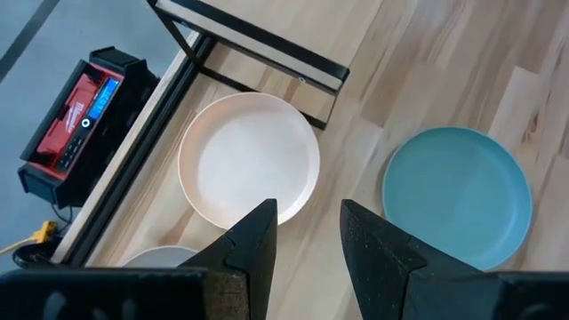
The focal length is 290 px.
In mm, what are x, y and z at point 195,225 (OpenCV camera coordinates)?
(-122, 84, 384)

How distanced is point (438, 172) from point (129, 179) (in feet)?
1.373

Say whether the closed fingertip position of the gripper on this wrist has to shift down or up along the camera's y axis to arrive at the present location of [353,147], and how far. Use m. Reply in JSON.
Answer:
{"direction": "up", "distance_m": 0.040}

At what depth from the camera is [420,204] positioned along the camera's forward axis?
38.0cm

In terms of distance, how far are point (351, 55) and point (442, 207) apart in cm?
24.8

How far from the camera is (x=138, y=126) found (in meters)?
0.399

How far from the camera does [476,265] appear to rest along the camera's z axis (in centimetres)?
35.8

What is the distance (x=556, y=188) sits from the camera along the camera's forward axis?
1.253 feet

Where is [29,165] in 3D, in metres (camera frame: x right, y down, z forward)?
(-0.770, 0.010, 0.855)

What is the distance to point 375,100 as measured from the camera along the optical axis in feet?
1.348

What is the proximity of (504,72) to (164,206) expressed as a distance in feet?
1.703

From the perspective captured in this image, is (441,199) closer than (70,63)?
Yes

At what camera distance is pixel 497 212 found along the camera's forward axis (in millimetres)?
375

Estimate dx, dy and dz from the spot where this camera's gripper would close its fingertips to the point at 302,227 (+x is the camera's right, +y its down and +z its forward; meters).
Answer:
(0.011, 0.066, 0.271)

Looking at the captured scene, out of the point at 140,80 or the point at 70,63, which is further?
the point at 70,63

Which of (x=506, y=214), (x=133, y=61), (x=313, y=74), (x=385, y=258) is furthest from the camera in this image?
(x=133, y=61)

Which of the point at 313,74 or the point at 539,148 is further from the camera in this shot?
the point at 539,148

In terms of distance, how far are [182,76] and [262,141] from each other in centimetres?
14.8

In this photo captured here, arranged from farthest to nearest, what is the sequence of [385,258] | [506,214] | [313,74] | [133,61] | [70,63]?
[70,63] > [133,61] > [506,214] > [313,74] > [385,258]

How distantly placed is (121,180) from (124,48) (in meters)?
1.269

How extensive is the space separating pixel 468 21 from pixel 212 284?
538mm

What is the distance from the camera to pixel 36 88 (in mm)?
1348

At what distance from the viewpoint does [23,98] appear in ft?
4.397

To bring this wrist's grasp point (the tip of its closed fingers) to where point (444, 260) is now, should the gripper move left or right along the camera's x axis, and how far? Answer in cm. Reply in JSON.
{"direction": "right", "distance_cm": 2.4}

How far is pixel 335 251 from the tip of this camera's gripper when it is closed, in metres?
0.287

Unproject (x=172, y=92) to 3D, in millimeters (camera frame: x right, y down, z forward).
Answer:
(-161, -99, 404)

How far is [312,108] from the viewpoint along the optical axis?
1.349 feet
